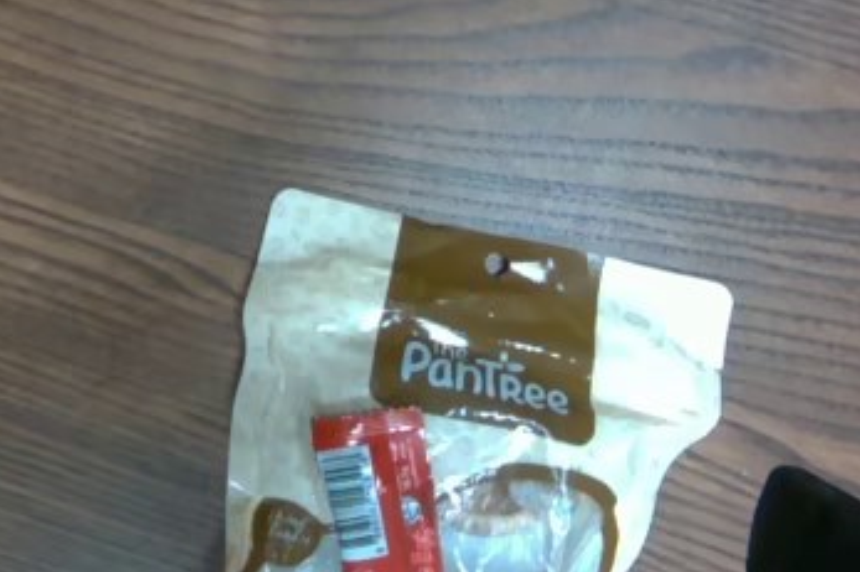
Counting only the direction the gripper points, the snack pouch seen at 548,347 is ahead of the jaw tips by 144 millimeters.
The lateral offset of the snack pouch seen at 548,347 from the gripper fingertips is 76 millimeters to the right.
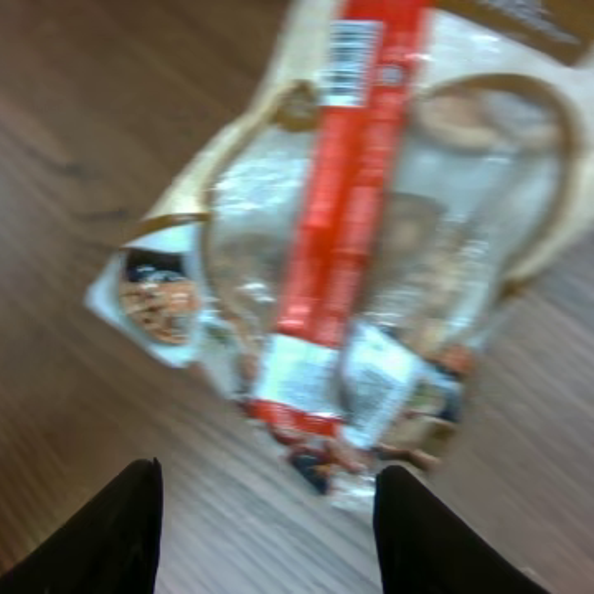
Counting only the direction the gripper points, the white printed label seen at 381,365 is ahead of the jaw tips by 90 millimeters.
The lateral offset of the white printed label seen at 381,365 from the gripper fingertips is 38 millimeters to the right.
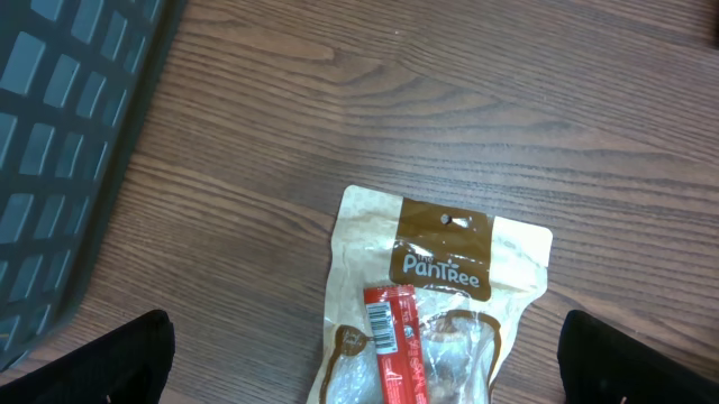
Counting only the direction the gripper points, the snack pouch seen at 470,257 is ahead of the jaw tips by 143 millimeters.
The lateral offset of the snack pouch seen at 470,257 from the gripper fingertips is 77 millimeters to the right.
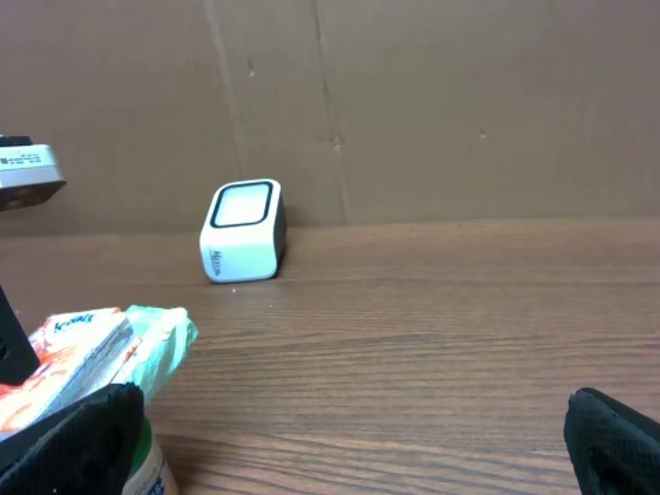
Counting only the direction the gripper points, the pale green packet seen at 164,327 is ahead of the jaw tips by 146 millimeters.
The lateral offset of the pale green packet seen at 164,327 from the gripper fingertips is 114 millimeters to the left.
